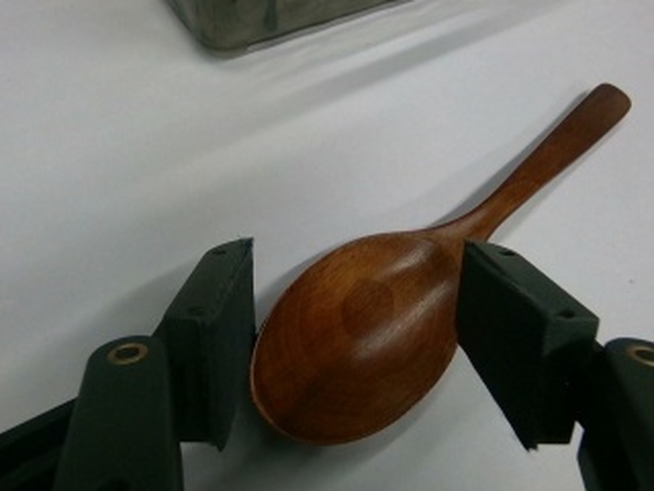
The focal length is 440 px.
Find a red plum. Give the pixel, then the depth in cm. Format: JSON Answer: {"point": null, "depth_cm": null}
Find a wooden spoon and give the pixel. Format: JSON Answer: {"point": [366, 328]}
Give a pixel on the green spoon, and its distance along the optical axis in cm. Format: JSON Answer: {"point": null, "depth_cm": null}
